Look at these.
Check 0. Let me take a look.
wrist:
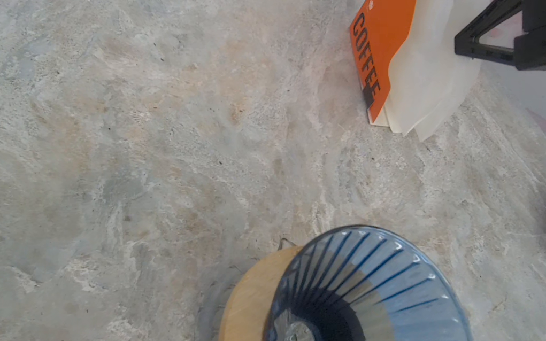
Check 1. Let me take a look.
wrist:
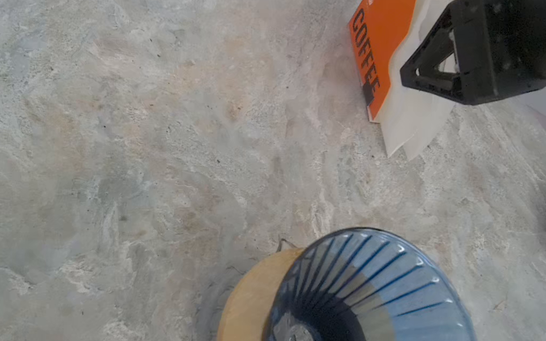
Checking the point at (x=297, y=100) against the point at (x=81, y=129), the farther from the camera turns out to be the point at (x=297, y=100).
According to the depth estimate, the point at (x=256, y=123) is 350 mm from the camera.
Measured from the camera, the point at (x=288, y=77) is 384 mm away.
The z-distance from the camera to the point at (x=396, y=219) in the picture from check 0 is 378 mm.
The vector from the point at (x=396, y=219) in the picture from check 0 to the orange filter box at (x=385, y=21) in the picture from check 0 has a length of 189 mm.
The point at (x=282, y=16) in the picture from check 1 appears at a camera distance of 412 mm.
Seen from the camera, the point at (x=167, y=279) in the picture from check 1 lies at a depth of 272 mm.
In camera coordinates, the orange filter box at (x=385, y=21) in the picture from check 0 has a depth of 383 mm.
